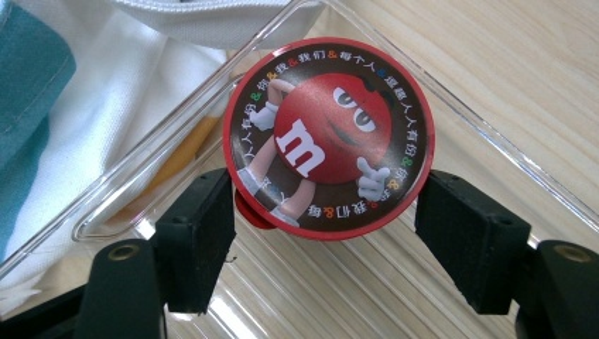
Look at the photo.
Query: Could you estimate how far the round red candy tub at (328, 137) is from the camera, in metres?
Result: roughly 0.077 m
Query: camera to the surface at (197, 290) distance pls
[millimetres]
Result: roughly 69 mm
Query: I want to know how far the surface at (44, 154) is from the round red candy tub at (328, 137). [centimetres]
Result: roughly 10.8 cm
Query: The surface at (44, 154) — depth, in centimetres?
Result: roughly 11.3 cm
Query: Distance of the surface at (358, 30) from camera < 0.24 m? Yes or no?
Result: yes
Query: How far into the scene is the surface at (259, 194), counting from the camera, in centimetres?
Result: roughly 7.6 cm
